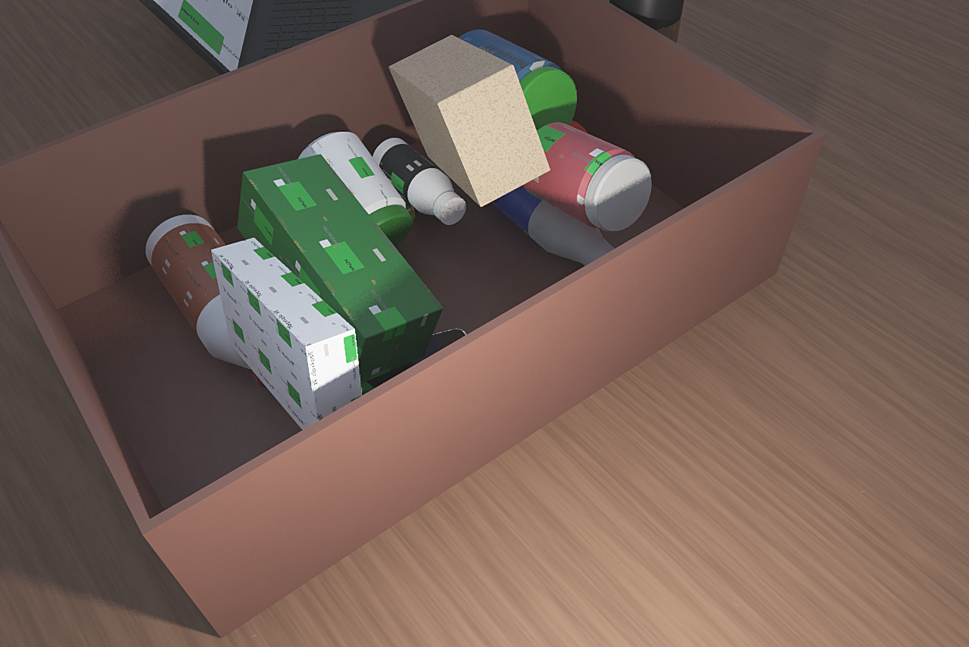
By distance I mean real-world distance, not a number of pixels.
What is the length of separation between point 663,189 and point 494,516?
0.42 m

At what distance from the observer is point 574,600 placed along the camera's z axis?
0.62m

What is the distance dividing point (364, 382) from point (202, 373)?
0.16m

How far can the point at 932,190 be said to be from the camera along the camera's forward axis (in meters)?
0.90

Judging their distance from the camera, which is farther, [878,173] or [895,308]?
[878,173]

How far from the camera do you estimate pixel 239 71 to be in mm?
777

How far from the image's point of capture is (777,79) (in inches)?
40.81

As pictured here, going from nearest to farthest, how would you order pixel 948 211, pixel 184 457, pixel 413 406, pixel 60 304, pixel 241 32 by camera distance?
pixel 413 406
pixel 184 457
pixel 60 304
pixel 948 211
pixel 241 32

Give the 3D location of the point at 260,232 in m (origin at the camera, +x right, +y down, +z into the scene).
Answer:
(-0.198, -0.080, 0.733)

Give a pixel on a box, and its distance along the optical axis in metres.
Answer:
(341, 259), 0.689 metres

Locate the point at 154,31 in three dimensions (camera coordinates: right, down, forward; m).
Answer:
(-0.454, -0.402, 1.145)

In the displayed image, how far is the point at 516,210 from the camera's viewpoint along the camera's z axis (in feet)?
2.74

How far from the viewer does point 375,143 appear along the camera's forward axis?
3.062 feet

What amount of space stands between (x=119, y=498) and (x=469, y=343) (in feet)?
1.12

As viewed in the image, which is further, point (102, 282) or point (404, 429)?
point (102, 282)

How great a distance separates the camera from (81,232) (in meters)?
0.78

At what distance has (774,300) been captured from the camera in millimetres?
805

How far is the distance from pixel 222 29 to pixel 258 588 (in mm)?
745
